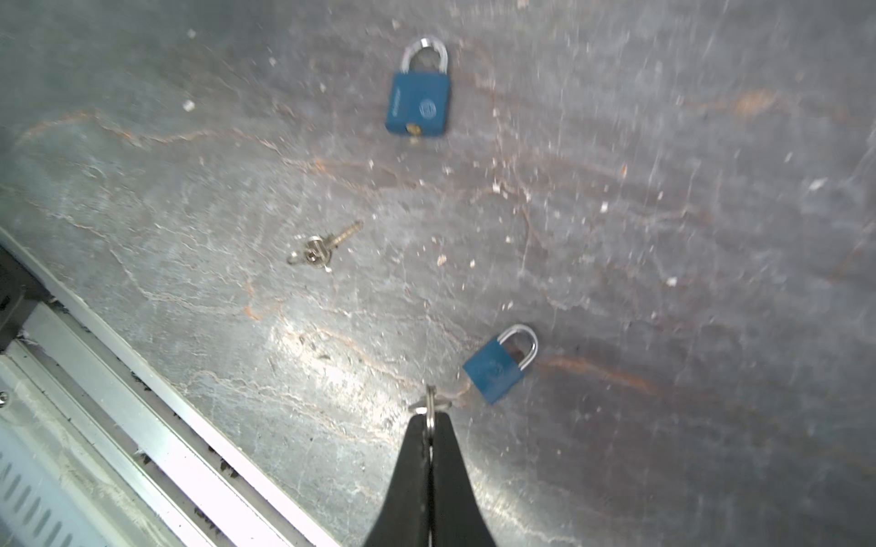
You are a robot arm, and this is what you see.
After trading the spots of the small key @ (317, 247) and the blue padlock @ (494, 371), which way would the small key @ (317, 247) have moved in the picture, right or left?
right
If your eyes travel down the frame, which of the small padlock @ (421, 90) or the small key @ (317, 247) is the final one they meet?
the small key
If the blue padlock @ (494, 371) were nudged slightly to the right from the camera's view, would the blue padlock @ (494, 371) and the small key @ (317, 247) end up further apart or closer together?
further apart
